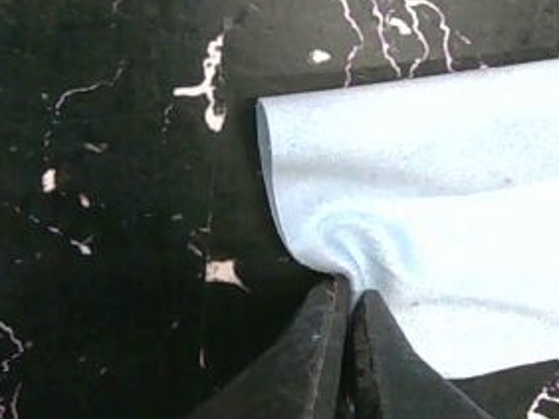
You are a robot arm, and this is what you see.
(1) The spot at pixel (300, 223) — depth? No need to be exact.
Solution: 14cm
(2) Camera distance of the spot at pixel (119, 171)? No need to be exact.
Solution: 14cm
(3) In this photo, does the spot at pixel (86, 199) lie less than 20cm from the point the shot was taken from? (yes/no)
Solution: yes
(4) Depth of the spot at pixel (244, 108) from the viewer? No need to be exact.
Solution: 14cm
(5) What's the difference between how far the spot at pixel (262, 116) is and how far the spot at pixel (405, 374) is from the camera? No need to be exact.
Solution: 4cm
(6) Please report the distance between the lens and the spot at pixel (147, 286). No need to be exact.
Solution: 14cm
